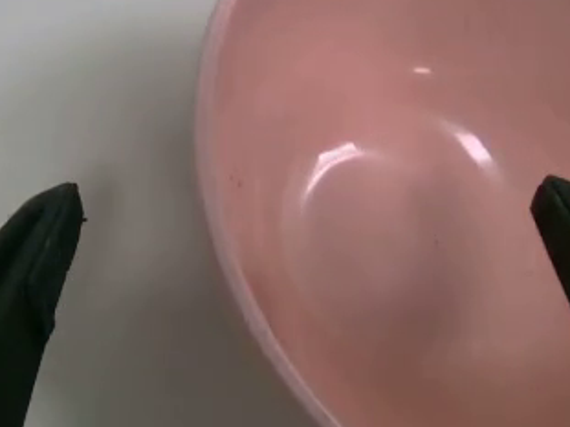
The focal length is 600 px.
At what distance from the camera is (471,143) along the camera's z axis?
0.657 ft

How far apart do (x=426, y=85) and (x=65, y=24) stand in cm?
12.0

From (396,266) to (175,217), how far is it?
0.235ft

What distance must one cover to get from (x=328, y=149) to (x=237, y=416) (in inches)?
3.43

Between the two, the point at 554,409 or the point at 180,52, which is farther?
the point at 180,52

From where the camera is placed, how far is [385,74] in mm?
193

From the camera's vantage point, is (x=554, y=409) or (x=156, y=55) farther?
(x=156, y=55)

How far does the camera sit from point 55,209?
0.115 metres

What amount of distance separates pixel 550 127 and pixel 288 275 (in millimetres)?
95

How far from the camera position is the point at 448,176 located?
7.87 inches

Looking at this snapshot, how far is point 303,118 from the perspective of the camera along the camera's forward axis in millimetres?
184

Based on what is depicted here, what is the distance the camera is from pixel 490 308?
185mm

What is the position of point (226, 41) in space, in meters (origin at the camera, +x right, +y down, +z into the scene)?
(-0.013, -0.037, 0.129)

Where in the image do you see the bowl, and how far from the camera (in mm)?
[492,209], 197 mm

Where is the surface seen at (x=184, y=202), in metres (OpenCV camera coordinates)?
(-0.032, -0.003, 0.189)

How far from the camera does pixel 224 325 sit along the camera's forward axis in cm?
18.1

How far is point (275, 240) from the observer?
17.7 centimetres
